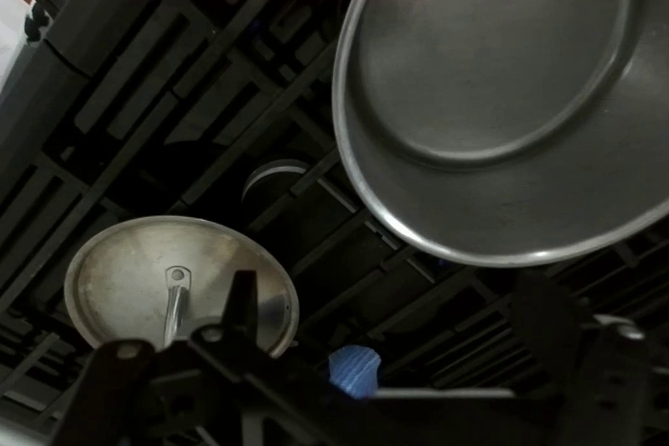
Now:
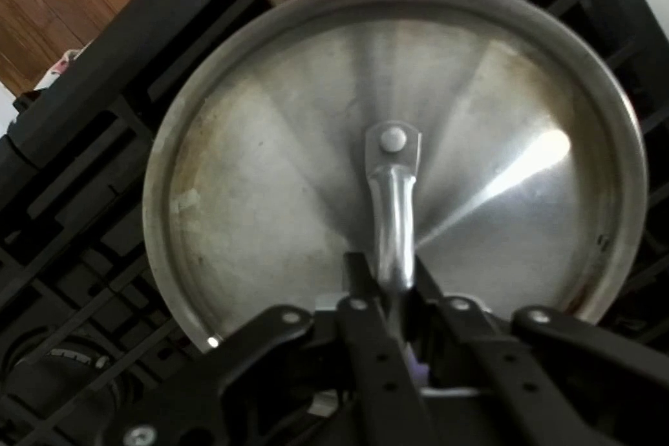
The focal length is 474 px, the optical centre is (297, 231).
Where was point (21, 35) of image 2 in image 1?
out of view
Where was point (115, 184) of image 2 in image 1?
[174, 87]
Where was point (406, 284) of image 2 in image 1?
moved
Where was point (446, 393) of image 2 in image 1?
on the gripper
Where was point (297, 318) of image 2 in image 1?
on the gripper
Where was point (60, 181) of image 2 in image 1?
[109, 88]
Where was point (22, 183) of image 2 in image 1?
[73, 95]
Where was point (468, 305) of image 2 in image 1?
on the gripper
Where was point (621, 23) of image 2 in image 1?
out of view
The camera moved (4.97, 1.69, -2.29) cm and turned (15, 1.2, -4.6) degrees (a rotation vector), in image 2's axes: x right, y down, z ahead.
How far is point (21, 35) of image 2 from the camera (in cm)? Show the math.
Match in image 1: out of view, so can't triangulate
Estimated depth ≈ 119.8 cm
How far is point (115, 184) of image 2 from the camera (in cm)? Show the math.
Match in image 1: (174, 87)
Lens distortion: small
With the camera's turn undone = (174, 87) rotated by (-15, -1.2, 4.6) degrees = (176, 205)
Parallax in x = 176 − 115 = 61 px
Pixels from centre = 176 − 297 = -121 px
Depth = (focal length × move right − pixels from centre × move ahead) / parallax = (474 × 4.97 − (-121) × (-2.29)) / 61 = (2355.78 − 277.09) / 61 = 2078.69 / 61 = 34.1 cm
